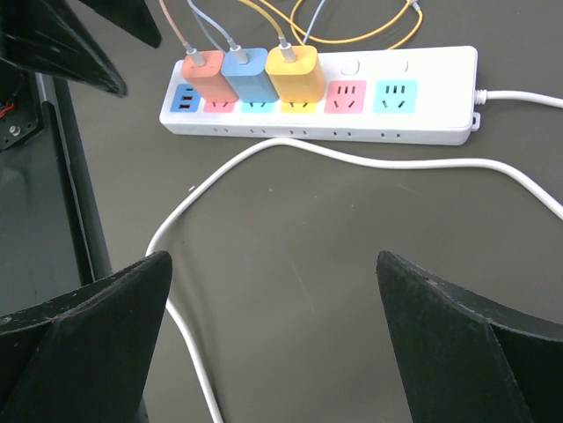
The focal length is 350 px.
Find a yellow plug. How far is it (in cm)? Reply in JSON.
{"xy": [296, 72], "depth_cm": 27.6}
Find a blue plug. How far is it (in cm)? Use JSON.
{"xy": [249, 75], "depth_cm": 29.1}
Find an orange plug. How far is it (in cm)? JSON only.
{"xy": [209, 77], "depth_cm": 30.6}
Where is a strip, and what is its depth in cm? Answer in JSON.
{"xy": [440, 62], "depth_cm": 28.3}
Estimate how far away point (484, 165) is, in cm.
27.4
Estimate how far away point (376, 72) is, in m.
0.299
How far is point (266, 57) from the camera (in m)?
0.289
